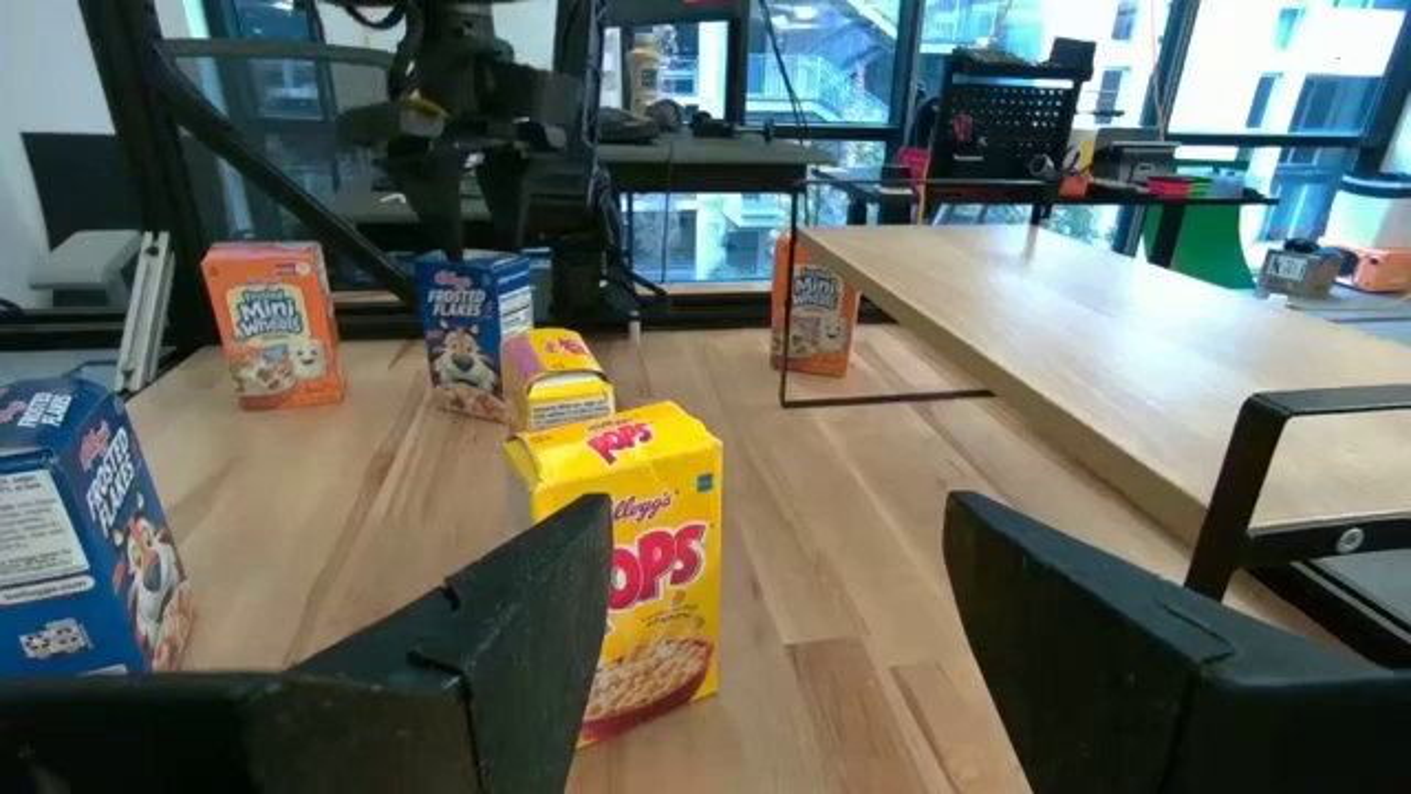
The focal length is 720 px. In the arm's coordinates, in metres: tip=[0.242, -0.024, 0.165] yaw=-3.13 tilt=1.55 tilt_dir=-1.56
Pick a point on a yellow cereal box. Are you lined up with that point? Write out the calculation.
Yellow cereal box: at (556, 382)
Going straight down, the gripper lands: below the image
Error right in the image: about -0.080 m
Error up in the image: about 0.195 m
Image right, in the arm's axes = (cos(yaw), sin(yaw)) = (cos(-3.13), sin(-3.13)) = (-1.000, -0.012)
Image up, in the arm's axes = (-sin(yaw), cos(yaw)) = (0.012, -1.000)
Move = error right * image right + error up * image up = -0.080 * (-1.000, -0.012) + 0.195 * (0.012, -1.000) = (0.082, -0.194) m
Target = tip + move = (0.242, -0.024) + (0.082, -0.194) = (0.324, -0.218) m
Length of the move = sqrt(0.082^2 + (-0.194)^2) = 0.211 m
Lined up (within 0.02 m)? 0.211 >= 0.02, so no
